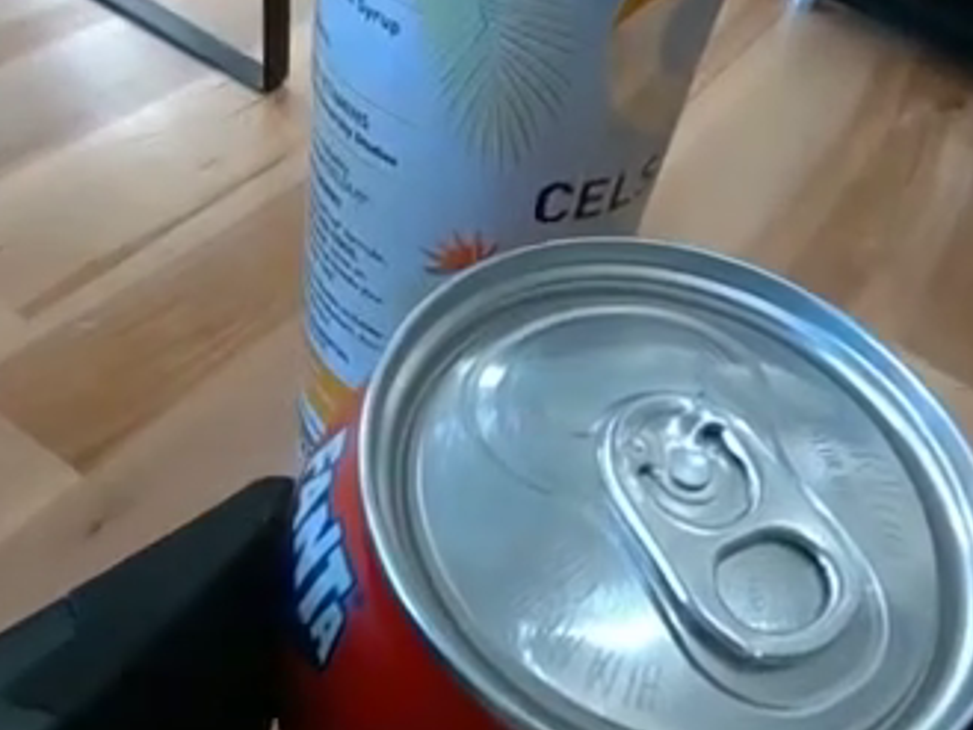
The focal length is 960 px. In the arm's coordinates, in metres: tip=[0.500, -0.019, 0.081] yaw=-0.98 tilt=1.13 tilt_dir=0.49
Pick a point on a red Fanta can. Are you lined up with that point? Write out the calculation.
Red Fanta can: at (649, 563)
Where the gripper would land, going straight down: (595, 526)
Error right in the image ≈ -0.003 m
Error up in the image ≈ -0.019 m
Image right, in the arm's axes = (cos(yaw), sin(yaw)) = (cos(-0.98), sin(-0.98)) = (0.557, -0.830)
Image up, in the arm's axes = (-sin(yaw), cos(yaw)) = (0.830, 0.557)
Move = error right × image right + error up × image up = -0.003 × (0.557, -0.830) + (-0.019) × (0.830, 0.557) = (-0.017, -0.008) m
Target = tip + move = (0.500, -0.019) + (-0.017, -0.008) = (0.483, -0.027) m
Distance to move = √((-0.017)² + (-0.008)²) = 0.019 m
Lined up (within 0.02 m)? 0.019 < 0.02, so yes
